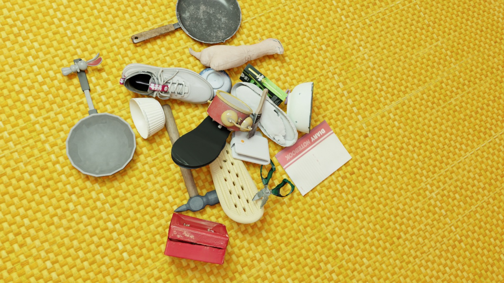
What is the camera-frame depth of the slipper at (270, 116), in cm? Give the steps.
Opposite edges: (239, 82), (292, 145)
True size across the view ~ 24.5 cm
Size in pixels = sqrt((292 - 239)**2 + (145 - 82)**2) = 82 px
Focal length ~ 360 px
Distance = focal length * true size / size in pixels = 360 * 24.5 / 82 = 107.6 cm
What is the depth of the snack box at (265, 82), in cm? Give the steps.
Opposite edges: (243, 69), (284, 101)
True size across the view ~ 15.7 cm
Size in pixels = sqrt((284 - 243)**2 + (101 - 69)**2) = 52 px
Distance = focal length * true size / size in pixels = 360 * 15.7 / 52 = 108.7 cm
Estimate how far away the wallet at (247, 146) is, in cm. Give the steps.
Opposite edges: (230, 147), (268, 147)
True size across the view ~ 11.2 cm
Size in pixels = 268 - 230 = 38 px
Distance = focal length * true size / size in pixels = 360 * 11.2 / 38 = 106.1 cm
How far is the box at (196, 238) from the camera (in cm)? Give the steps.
Opposite edges: (168, 233), (227, 246)
True size across the view ~ 15.9 cm
Size in pixels = sqrt((227 - 168)**2 + (246 - 233)**2) = 60 px
Distance = focal length * true size / size in pixels = 360 * 15.9 / 60 = 95.4 cm
